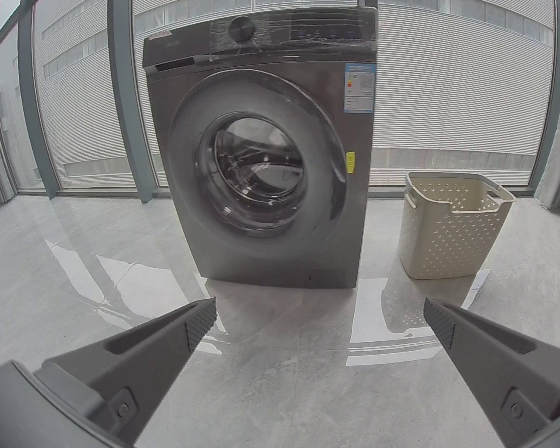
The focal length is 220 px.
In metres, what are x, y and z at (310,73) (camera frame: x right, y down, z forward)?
(0.059, -0.321, 0.410)

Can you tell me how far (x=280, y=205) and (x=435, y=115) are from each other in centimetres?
111.4

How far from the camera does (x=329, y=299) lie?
764 mm

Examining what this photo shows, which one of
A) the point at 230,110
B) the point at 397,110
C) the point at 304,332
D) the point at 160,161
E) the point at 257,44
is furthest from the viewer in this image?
the point at 160,161

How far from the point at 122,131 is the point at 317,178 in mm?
1424

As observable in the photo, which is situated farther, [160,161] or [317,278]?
[160,161]

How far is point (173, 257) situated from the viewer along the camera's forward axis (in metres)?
1.02

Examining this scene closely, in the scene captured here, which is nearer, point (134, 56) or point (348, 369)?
point (348, 369)

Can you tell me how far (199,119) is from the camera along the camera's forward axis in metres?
0.52

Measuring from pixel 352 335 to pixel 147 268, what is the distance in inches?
34.90

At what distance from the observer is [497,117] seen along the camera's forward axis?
0.91 meters

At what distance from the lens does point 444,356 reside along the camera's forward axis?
0.51 meters

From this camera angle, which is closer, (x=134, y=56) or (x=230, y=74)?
(x=230, y=74)

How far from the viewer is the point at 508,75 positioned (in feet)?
2.40

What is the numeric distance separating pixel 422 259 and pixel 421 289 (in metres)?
0.12

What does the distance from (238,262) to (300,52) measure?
0.66 m

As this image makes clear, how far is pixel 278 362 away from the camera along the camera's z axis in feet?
1.98

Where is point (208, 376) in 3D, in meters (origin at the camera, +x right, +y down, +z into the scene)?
(-0.210, 0.435, 0.580)

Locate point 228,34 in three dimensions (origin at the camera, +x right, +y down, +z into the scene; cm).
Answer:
(-13.0, -40.8, 38.6)

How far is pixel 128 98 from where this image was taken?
1.19 m

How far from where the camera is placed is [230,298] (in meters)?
0.81

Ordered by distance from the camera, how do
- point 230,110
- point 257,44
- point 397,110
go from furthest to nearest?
point 397,110 → point 230,110 → point 257,44

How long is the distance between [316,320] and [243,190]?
0.47 metres
